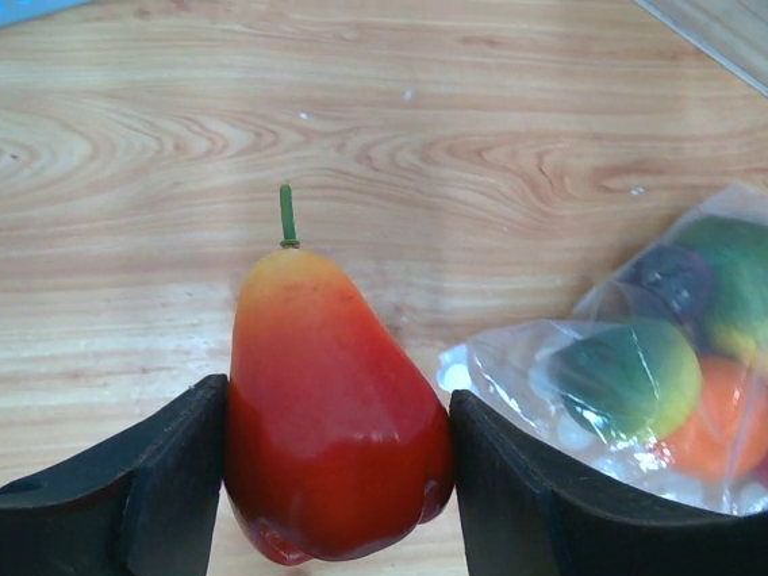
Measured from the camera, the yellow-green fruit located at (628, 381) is 280 millimeters away.
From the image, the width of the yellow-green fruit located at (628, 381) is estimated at 72 millimeters.
